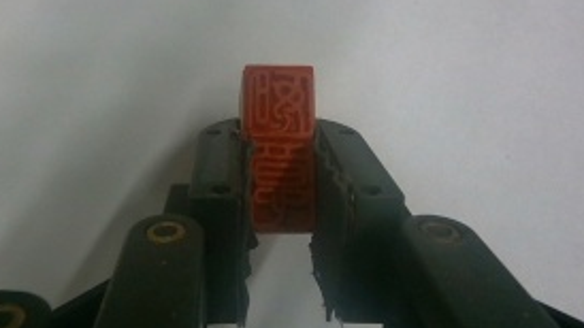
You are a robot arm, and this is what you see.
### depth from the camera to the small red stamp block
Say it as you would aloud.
four inches

